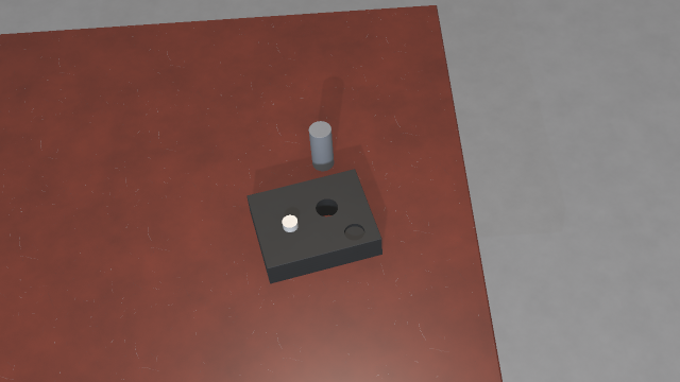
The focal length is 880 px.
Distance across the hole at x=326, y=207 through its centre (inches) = 1.0
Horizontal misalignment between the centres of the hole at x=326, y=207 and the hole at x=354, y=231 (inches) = 1.9
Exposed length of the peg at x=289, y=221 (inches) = 0.4
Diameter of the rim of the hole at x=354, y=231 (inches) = 0.9
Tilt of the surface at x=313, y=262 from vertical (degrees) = 1
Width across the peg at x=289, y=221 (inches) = 0.7
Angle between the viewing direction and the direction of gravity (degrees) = 38
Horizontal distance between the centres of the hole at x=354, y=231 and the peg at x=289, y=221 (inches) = 2.9
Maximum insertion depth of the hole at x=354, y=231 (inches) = 0.2
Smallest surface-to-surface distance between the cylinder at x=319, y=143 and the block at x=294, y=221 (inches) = 1.3
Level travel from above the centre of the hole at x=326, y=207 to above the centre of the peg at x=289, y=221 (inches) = 1.9
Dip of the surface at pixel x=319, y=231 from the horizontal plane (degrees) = 0
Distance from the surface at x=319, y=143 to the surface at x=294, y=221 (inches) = 4.3
